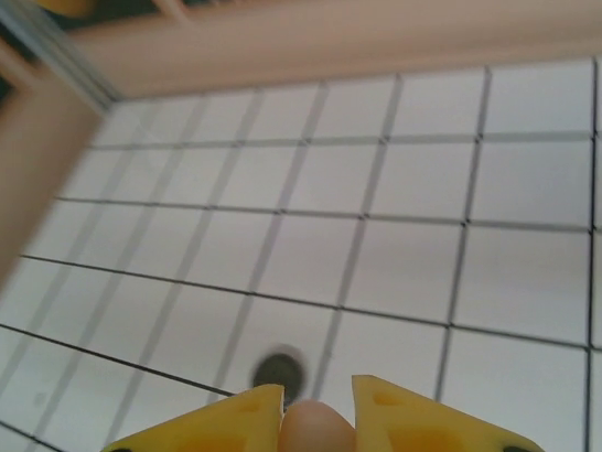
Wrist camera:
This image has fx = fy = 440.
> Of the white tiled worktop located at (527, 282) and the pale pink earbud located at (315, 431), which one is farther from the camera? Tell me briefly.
The white tiled worktop sits farther back.
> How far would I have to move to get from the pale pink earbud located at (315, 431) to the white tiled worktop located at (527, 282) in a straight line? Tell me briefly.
They're about 32.1 cm apart.
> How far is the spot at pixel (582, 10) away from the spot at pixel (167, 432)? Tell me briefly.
About 53.2 cm, straight-line.
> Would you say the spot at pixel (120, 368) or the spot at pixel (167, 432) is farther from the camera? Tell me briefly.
The spot at pixel (120, 368) is further away.
